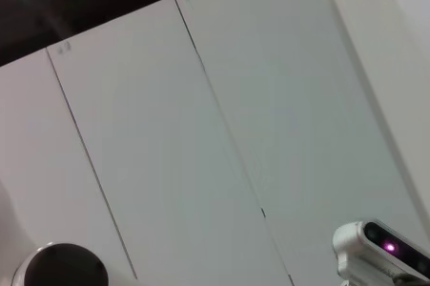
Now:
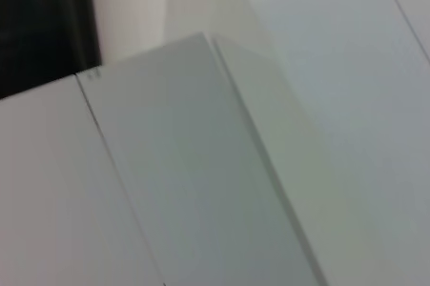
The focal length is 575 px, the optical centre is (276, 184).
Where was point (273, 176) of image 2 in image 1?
[371, 100]
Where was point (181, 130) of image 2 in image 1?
[277, 51]
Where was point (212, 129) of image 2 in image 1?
[308, 50]
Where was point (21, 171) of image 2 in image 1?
[125, 92]
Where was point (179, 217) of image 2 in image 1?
[274, 141]
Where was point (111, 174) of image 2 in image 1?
[208, 97]
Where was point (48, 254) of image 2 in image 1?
[151, 173]
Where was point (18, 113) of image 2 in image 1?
[120, 35]
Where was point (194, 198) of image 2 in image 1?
[289, 122]
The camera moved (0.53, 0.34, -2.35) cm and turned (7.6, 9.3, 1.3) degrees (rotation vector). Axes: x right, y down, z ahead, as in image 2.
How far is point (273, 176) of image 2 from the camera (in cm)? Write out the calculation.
Match in image 1: (371, 100)
Lens distortion: small
Corrected for the turn = (371, 100) rotated by (-7.6, -9.3, -1.3) degrees = (275, 177)
Shift in x = 275 − 273 = 2 px, too small to triangulate
Estimated depth ≈ 151.5 cm
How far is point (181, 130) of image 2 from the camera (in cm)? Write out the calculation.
Match in image 1: (277, 51)
Lens distortion: small
Corrected for the turn = (277, 51) rotated by (-7.6, -9.3, -1.3) degrees = (182, 129)
Shift in x = 182 − 181 = 1 px, too small to triangulate
Estimated depth ≈ 152.3 cm
